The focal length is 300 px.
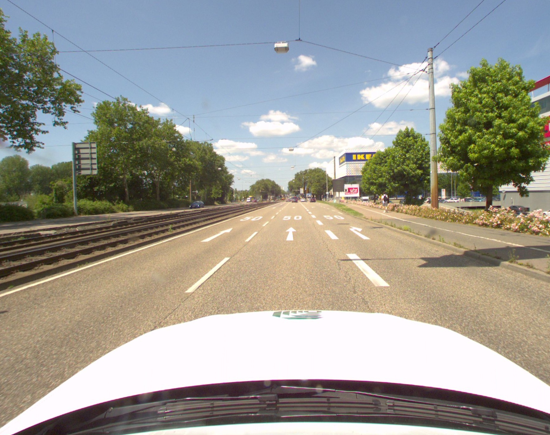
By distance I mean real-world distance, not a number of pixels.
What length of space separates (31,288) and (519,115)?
16220 millimetres

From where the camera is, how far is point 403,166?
81.5 ft

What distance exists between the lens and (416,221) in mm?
17204

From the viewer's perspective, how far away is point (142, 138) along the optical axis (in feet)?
148

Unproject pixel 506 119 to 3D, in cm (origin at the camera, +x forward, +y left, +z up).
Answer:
(1182, -976, 407)

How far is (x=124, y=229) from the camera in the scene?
17401 millimetres

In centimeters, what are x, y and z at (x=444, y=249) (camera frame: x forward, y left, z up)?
(876, -508, -92)

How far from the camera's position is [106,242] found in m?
13.0

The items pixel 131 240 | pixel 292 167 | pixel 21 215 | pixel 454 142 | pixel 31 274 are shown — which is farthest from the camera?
pixel 292 167

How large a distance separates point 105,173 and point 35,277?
143 ft

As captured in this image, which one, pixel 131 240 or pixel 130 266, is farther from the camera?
pixel 131 240

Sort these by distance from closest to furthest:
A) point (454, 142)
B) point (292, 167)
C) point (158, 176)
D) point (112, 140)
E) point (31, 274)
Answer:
point (31, 274) → point (454, 142) → point (112, 140) → point (158, 176) → point (292, 167)

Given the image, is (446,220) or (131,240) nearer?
(131,240)

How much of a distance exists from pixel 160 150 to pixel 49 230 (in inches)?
1165

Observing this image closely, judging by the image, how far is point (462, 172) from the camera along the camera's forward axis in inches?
522

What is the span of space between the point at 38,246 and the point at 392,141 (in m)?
25.5

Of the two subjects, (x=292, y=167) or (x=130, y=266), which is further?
(x=292, y=167)

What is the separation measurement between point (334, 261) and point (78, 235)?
1421cm

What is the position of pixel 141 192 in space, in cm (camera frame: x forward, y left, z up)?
(5154, 2207, 426)

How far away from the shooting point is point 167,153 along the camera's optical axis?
48331 millimetres

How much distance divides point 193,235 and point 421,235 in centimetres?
972

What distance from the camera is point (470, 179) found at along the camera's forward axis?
13.4m

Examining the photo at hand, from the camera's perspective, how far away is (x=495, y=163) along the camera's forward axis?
40.2 ft
